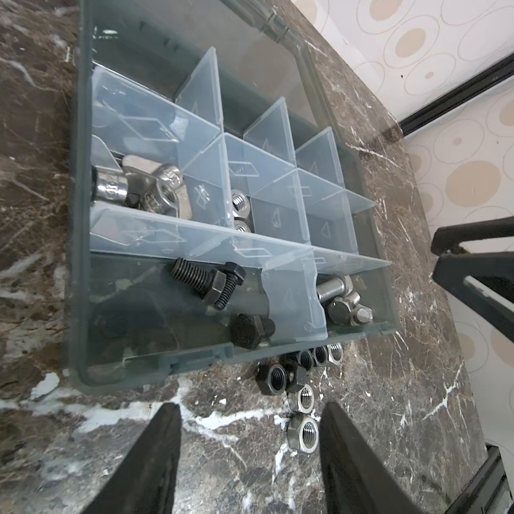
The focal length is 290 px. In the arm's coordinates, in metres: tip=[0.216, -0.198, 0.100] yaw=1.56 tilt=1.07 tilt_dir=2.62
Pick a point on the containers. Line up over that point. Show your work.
Containers: pixel (148, 231)
Where the gripper would land: (131, 410)
Error right in the image ~ -0.022 m, after correcting for the viewing angle (in raw pixels, the point is right of the landing spot)
Error up in the image ~ 0.077 m
Image right, in the arm's axes = (cos(yaw), sin(yaw)) = (cos(1.56), sin(1.56)) = (0.011, 1.000)
Image up, in the arm's axes = (-sin(yaw), cos(yaw)) = (-1.000, 0.011)
Move = error right * image right + error up * image up = -0.022 * (0.011, 1.000) + 0.077 * (-1.000, 0.011) = (-0.077, -0.021) m
Goal = tip + move = (0.216, -0.198) + (-0.077, -0.021) = (0.139, -0.219) m
Distance to move = sqrt((-0.077)**2 + (-0.021)**2) = 0.080 m
Lined up before the move (within 0.02 m)? 0.080 >= 0.02, so no
